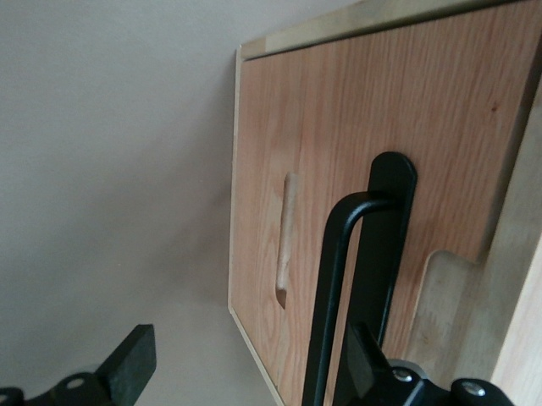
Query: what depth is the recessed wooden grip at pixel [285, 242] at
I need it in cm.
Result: Around 28 centimetres
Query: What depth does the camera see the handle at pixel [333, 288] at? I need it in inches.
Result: Around 7 inches
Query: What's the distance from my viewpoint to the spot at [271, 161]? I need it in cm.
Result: Around 30 centimetres
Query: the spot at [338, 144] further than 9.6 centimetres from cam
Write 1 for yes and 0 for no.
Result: 1
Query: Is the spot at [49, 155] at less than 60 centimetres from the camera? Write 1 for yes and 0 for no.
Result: 1
